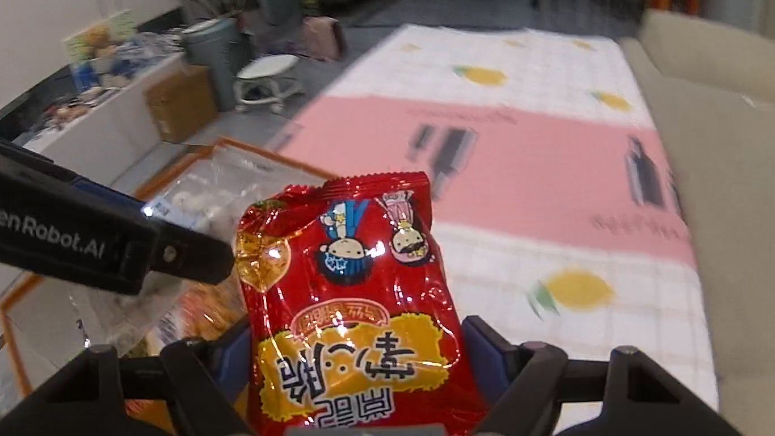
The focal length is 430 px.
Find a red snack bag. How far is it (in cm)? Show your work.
Position in the image: (348, 293)
Edge pixels: (250, 321), (453, 304)
Span in pixels = sqrt((453 - 250)^2 + (321 - 304)^2) = 204 px
Real span ≈ 5.8 cm
Distance = focal length * real span / span in pixels = 430 * 5.8 / 204 = 12.2 cm
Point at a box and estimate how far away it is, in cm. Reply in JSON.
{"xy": [13, 315], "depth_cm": 27.0}
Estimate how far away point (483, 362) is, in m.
0.104
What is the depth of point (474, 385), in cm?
10.8
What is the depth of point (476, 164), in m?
0.529
